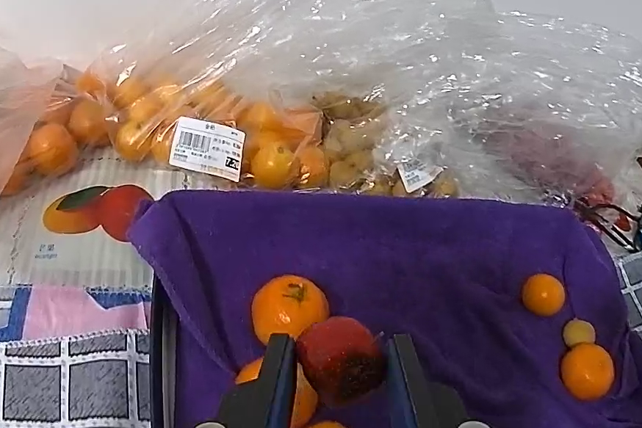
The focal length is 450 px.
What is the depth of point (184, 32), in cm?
26.9
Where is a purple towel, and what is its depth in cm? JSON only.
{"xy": [438, 271], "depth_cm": 31.7}
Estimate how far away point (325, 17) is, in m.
0.299
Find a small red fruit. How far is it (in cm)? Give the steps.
Location: (340, 354)
Edge pixels: (324, 321), (359, 397)
Apparent span = sqrt((359 - 324)**2 + (397 - 321)**2) = 84 px
Physical span ~ 2.3 cm
Distance from the camera = focal length * physical span / apparent span = 450 * 2.3 / 84 = 12.3 cm
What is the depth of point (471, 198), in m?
0.328
